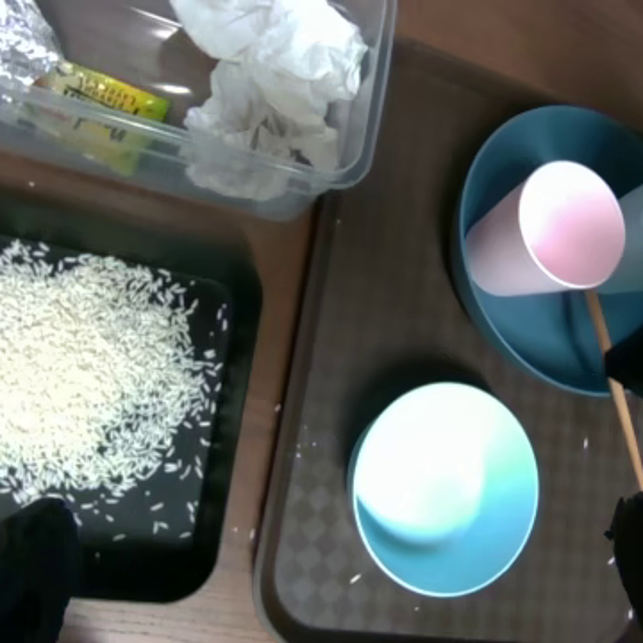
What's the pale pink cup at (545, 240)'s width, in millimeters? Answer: 94 mm
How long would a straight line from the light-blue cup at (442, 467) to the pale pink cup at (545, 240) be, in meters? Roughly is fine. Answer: 0.16 m
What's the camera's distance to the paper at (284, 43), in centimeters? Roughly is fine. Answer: 32 cm
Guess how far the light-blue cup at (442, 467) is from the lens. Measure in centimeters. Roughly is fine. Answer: 37 cm
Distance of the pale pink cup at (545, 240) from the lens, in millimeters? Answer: 349 mm
